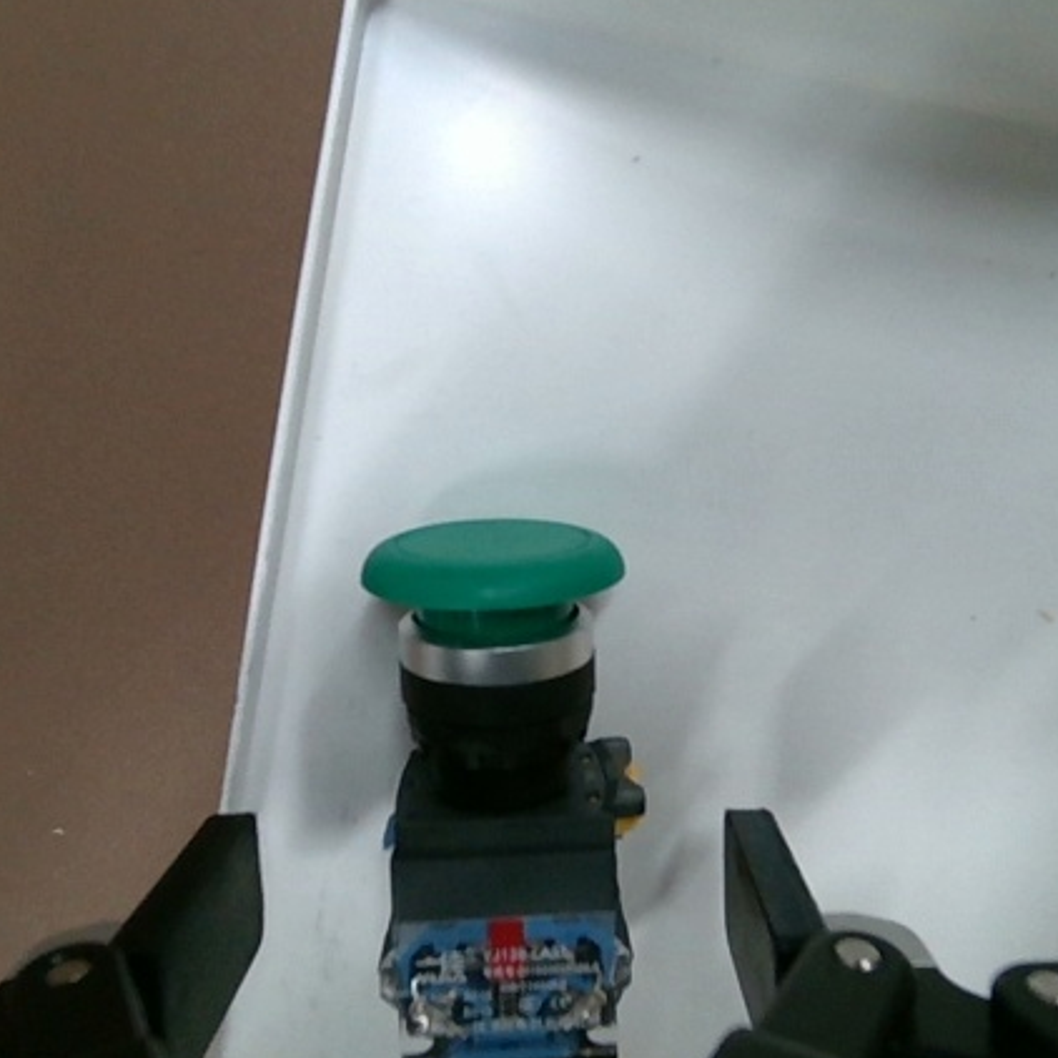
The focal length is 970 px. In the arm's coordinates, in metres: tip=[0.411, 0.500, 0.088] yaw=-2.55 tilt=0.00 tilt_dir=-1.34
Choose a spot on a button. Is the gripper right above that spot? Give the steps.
Button: at (495, 753)
Going straight down, the gripper lands at: (491, 846)
Gap right in the picture ≈ 0.003 m
Gap up in the picture ≈ 0.027 m
Picture right, in the arm's axes = (cos(yaw), sin(yaw)) = (cos(-2.55), sin(-2.55)) = (-0.830, -0.558)
Picture up, in the arm's axes = (-sin(yaw), cos(yaw)) = (0.558, -0.830)
Move = gap right × picture right + gap up × picture up = 0.003 × (-0.830, -0.558) + 0.027 × (0.558, -0.830) = (0.013, -0.024) m
New position = tip + move = (0.411, 0.500) + (0.013, -0.024) = (0.424, 0.476) m
Length of the move = √(0.013² + (-0.024)²) = 0.027 m
Lined up (within 0.02 m)? 0.027 ≥ 0.02, so no
